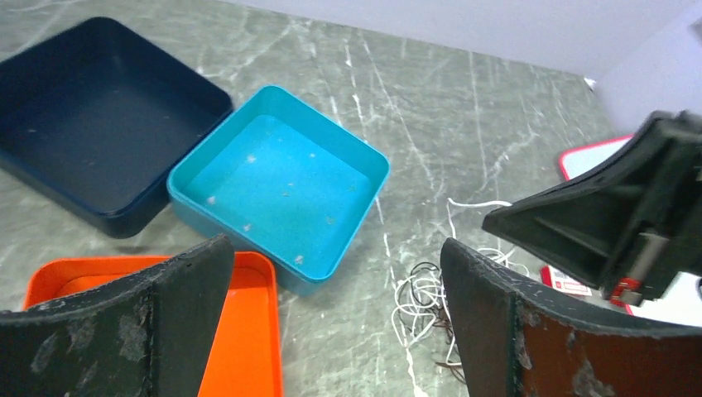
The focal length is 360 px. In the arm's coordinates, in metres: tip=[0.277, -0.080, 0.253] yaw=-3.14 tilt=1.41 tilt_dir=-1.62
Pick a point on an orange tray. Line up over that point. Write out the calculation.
Orange tray: pixel (244, 370)
Where the gripper would land: (260, 333)
Gap right in the image ~ -0.010 m
Gap up in the image ~ -0.033 m
Image right, in the arm's axes = (cos(yaw), sin(yaw)) = (cos(-3.14), sin(-3.14)) = (-1.000, -0.002)
Image up, in the arm's axes = (-sin(yaw), cos(yaw)) = (0.002, -1.000)
Move = gap right * image right + gap up * image up = -0.010 * (-1.000, -0.002) + (-0.033) * (0.002, -1.000) = (0.010, 0.033) m
Goal = tip + move = (0.277, -0.080) + (0.010, 0.033) = (0.287, -0.047) m
Distance to move = sqrt(0.010**2 + 0.033**2) = 0.034 m
Lined up already (within 0.02 m)? 0.034 >= 0.02, so no
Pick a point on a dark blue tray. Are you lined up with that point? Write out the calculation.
Dark blue tray: pixel (110, 109)
Where the gripper would land: (260, 333)
Gap right in the image ~ -0.201 m
Gap up in the image ~ 0.228 m
Image right, in the arm's axes = (cos(yaw), sin(yaw)) = (cos(-3.14), sin(-3.14)) = (-1.000, -0.002)
Image up, in the arm's axes = (-sin(yaw), cos(yaw)) = (0.002, -1.000)
Move = gap right * image right + gap up * image up = -0.201 * (-1.000, -0.002) + 0.228 * (0.002, -1.000) = (0.201, -0.228) m
Goal = tip + move = (0.277, -0.080) + (0.201, -0.228) = (0.478, -0.308) m
Distance to move = sqrt(0.201**2 + (-0.228)**2) = 0.304 m
Lined up (within 0.02 m)? 0.304 >= 0.02, so no
